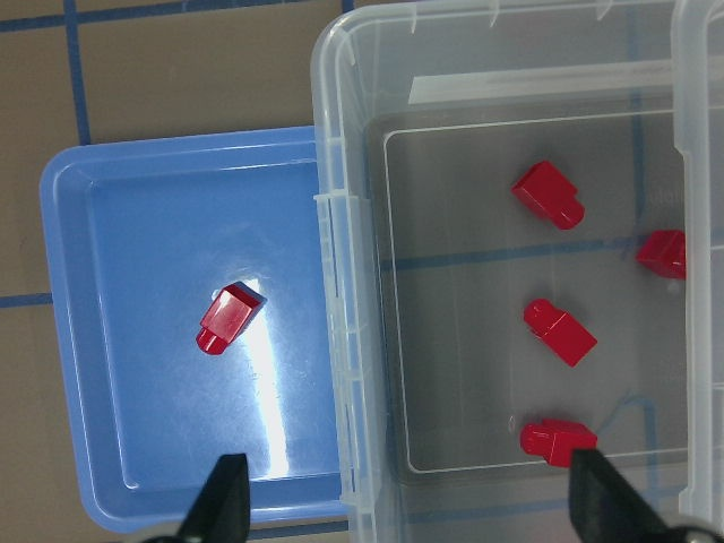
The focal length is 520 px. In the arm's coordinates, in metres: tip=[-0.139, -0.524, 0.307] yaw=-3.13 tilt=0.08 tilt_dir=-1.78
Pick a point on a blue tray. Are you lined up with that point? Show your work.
Blue tray: at (156, 223)
Where the gripper would land: (377, 328)
Error right in the image ≈ -0.192 m
Error up in the image ≈ 0.094 m
Image right, in the arm's axes = (cos(yaw), sin(yaw)) = (cos(-3.13), sin(-3.13)) = (-1.000, -0.012)
Image up, in the arm's axes = (-sin(yaw), cos(yaw)) = (0.012, -1.000)
Move = error right × image right + error up × image up = -0.192 × (-1.000, -0.012) + 0.094 × (0.012, -1.000) = (0.193, -0.092) m
Goal = tip + move = (-0.139, -0.524) + (0.193, -0.092) = (0.054, -0.616) m
Distance to move = √(0.193² + (-0.092)²) = 0.214 m
Lined up (within 0.02 m)? 0.214 ≥ 0.02, so no
